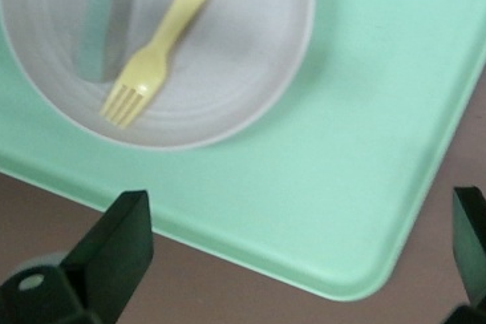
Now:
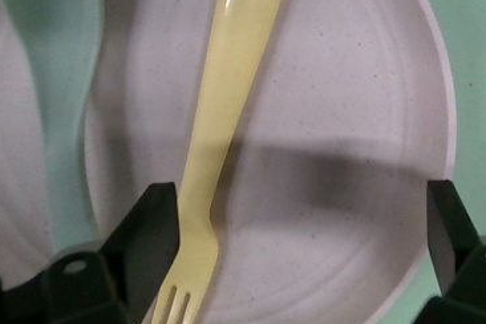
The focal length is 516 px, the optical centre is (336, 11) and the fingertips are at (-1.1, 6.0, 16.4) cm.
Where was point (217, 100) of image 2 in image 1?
out of view
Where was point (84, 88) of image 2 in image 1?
out of view
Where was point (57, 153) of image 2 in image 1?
out of view
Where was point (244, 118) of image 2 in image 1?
[201, 7]
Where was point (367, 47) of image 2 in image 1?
out of view
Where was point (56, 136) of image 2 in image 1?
out of view
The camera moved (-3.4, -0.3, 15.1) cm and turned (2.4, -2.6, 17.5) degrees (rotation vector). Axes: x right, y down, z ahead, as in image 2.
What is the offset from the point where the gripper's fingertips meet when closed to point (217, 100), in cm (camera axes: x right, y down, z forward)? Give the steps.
Match in image 1: out of view, so can't triangulate
Depth: about 18.4 cm
Right of the camera = (x - centre x) * depth / focal length = (217 - 336) * 18.4 / 516 = -4.2 cm
Down from the camera = (y - centre y) * depth / focal length = (100 - 11) * 18.4 / 516 = 3.2 cm
Offset = (right, down, depth) - fingertips = (-4.2, 3.2, 18.4) - (-1.1, 6.0, 16.4) = (-3.1, -2.8, 2.0) cm
Between the fingers? no
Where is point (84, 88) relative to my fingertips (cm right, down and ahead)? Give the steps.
Match in image 1: out of view, so can't triangulate
Depth: about 17.9 cm
Right of the camera = (x - centre x) * depth / focal length = (84 - 336) * 17.9 / 516 = -8.7 cm
Down from the camera = (y - centre y) * depth / focal length = (88 - 11) * 17.9 / 516 = 2.7 cm
Offset = (right, down, depth) - fingertips = (-8.7, 2.7, 17.9) - (-1.1, 6.0, 16.4) = (-7.6, -3.3, 1.5) cm
Between the fingers? no
